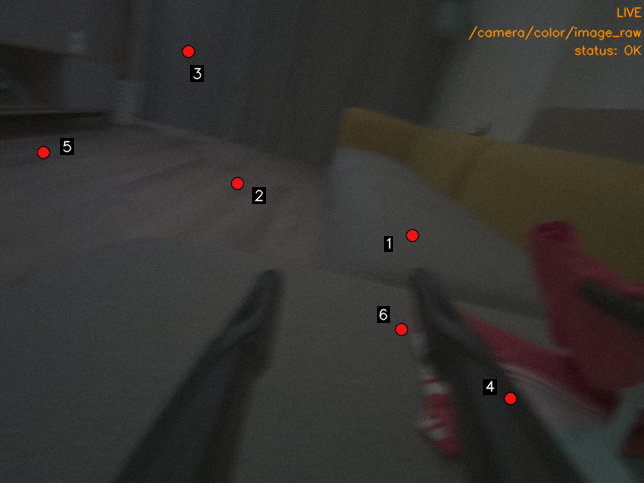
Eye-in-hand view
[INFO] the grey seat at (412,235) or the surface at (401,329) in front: surface at (401,329)
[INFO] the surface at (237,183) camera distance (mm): 2099
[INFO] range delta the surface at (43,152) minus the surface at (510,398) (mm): 1677
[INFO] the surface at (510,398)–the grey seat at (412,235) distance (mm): 699
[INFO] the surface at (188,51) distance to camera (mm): 3311
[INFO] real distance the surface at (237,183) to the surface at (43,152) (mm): 970
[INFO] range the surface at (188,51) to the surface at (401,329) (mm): 3812
